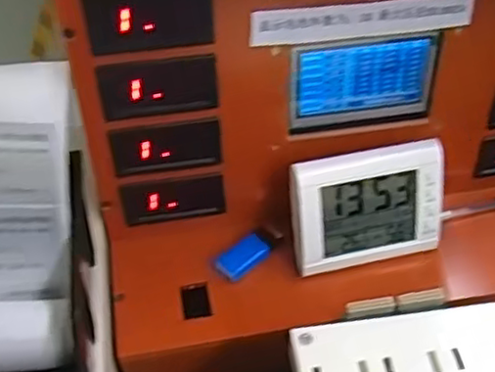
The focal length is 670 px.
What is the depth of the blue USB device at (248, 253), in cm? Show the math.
Edges: (218, 274), (272, 235)
Real span: about 5.2 cm
Apparent span = sqrt((272 - 218)^2 + (274 - 235)^2) = 67 px
Depth = focal length * real span / apparent span = 670 * 5.2 / 67 = 52.0 cm
